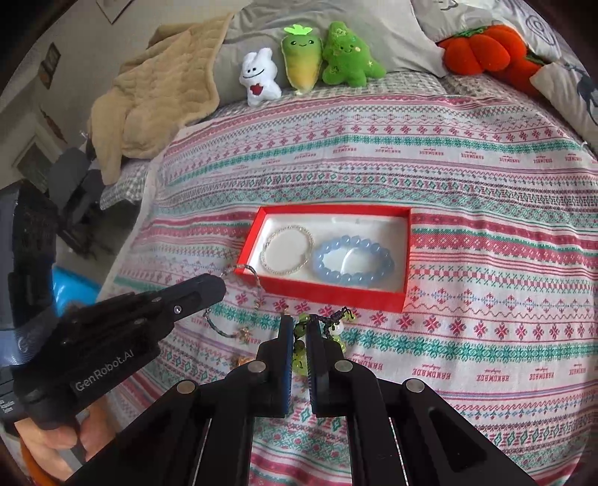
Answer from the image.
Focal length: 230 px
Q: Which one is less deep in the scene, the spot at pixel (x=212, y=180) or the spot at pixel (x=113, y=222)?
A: The spot at pixel (x=212, y=180)
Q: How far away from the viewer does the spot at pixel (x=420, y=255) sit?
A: 23.9 cm
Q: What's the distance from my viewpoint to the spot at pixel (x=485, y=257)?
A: 19.7 cm
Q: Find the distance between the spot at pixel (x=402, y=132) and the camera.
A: 31.1 cm
